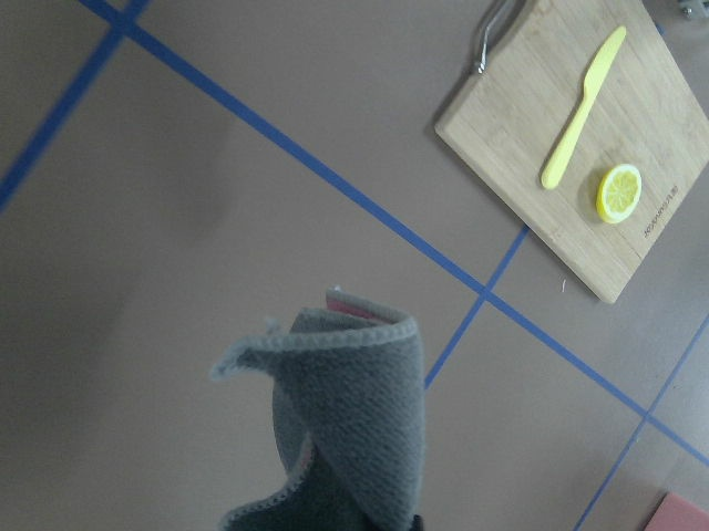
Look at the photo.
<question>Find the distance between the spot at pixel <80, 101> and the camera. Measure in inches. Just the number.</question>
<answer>13.0</answer>
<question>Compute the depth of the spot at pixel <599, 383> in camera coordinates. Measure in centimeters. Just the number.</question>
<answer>65.2</answer>
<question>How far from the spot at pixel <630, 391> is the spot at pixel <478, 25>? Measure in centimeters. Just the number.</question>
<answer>51.7</answer>
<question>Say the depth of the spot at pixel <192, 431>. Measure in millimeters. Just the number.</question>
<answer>425</answer>
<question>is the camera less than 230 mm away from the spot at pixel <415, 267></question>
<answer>No</answer>
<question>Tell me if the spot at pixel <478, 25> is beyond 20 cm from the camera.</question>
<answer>Yes</answer>
